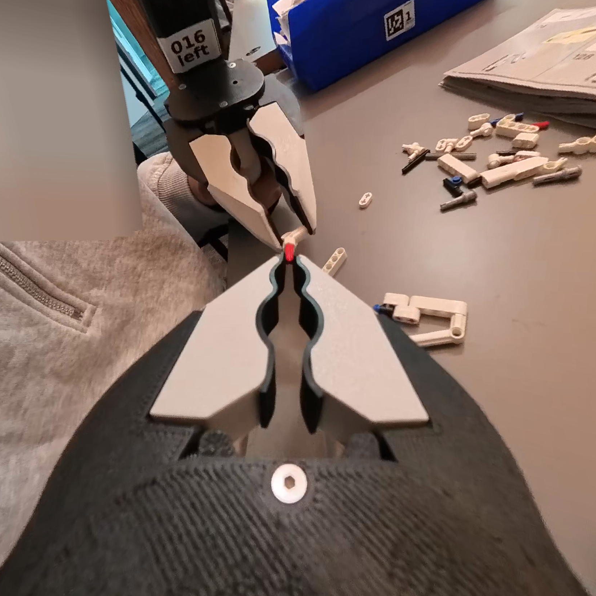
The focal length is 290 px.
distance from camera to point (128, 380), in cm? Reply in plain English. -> Its depth is about 7.2 cm.
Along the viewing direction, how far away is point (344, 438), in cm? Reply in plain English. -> 7.4 cm or so.
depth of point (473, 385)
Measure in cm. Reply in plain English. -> I'd estimate 15.5 cm.
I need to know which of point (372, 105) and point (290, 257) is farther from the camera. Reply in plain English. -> My answer is point (372, 105).
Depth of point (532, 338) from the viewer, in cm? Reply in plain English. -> The depth is 15.5 cm.
